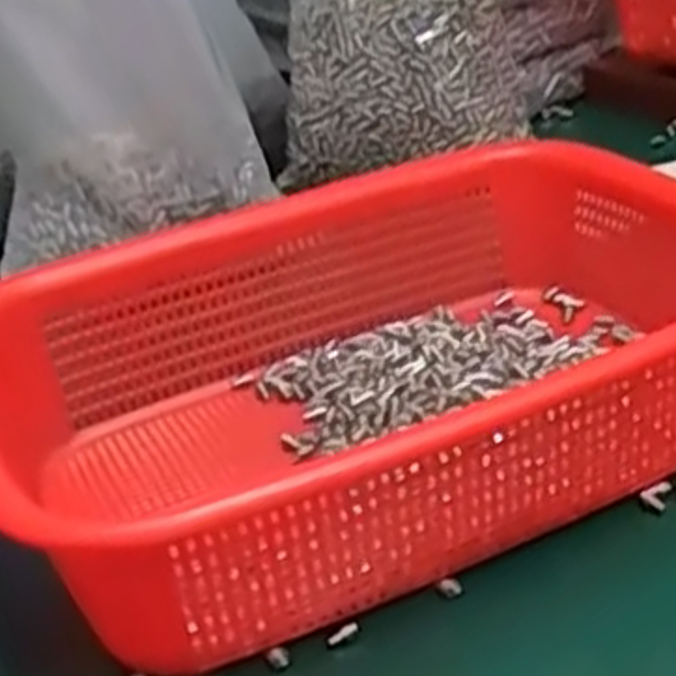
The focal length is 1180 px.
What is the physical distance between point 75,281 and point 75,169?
0.497ft

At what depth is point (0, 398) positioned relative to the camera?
491mm

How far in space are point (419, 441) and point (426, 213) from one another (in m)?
0.221

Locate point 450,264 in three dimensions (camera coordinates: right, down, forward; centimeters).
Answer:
(5.3, -3.4, 54.8)

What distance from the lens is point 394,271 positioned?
541mm

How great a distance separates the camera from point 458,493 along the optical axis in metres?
0.364

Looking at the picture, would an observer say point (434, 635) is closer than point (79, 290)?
Yes

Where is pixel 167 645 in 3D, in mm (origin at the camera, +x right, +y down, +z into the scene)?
(-50, 91, 358)

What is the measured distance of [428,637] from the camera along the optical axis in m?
0.378

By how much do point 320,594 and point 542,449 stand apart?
0.271 ft

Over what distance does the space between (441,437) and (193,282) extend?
0.196 meters

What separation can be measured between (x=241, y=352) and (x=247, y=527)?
19.5cm

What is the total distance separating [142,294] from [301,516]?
0.187 metres

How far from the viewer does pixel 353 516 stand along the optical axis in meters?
0.350

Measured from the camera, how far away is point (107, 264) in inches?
19.57

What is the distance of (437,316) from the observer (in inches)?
20.94

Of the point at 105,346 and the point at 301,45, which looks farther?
the point at 301,45

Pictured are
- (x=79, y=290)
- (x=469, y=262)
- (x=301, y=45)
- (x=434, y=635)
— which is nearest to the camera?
(x=434, y=635)

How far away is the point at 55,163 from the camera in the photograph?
0.631 meters

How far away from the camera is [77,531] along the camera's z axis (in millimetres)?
325

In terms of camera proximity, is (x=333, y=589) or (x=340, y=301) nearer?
(x=333, y=589)

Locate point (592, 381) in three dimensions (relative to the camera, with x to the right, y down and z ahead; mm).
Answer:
(78, 13, 355)

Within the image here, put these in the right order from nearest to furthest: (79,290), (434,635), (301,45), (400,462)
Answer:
(400,462) < (434,635) < (79,290) < (301,45)
